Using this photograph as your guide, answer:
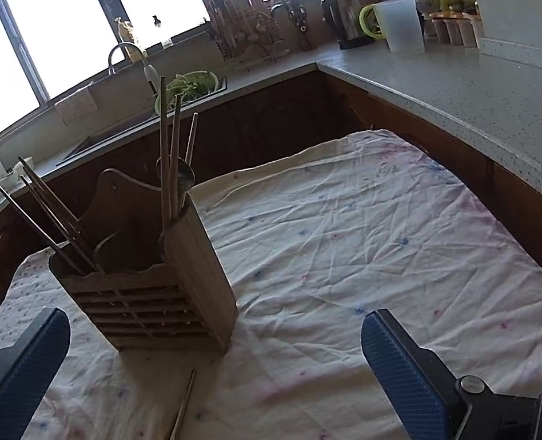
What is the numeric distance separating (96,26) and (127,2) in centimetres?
23.6

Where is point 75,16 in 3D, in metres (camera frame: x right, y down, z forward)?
(-1.094, -1.199, 1.570)

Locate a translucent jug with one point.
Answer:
(401, 25)

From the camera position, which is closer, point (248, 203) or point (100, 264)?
point (100, 264)

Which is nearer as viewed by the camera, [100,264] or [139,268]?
[100,264]

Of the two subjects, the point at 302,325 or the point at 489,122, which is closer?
the point at 302,325

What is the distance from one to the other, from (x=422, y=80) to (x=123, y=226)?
62.7cm

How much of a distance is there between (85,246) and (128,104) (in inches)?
62.18

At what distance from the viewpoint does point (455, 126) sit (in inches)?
18.05

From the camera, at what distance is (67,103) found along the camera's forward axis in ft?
5.285

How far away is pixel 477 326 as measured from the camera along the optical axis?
0.252 meters

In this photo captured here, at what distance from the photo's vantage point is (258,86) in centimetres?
121.5

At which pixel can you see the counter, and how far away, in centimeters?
(492, 102), 46.0 centimeters

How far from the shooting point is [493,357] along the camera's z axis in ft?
0.727

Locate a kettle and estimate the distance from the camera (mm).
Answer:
(343, 16), 1162 mm

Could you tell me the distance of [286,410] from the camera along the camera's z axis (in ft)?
0.834

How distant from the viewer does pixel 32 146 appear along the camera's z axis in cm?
170.6

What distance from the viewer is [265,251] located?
442 millimetres

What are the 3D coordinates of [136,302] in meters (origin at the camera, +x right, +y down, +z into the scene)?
(-0.123, 0.078, 0.305)

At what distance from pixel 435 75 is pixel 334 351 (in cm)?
61.5
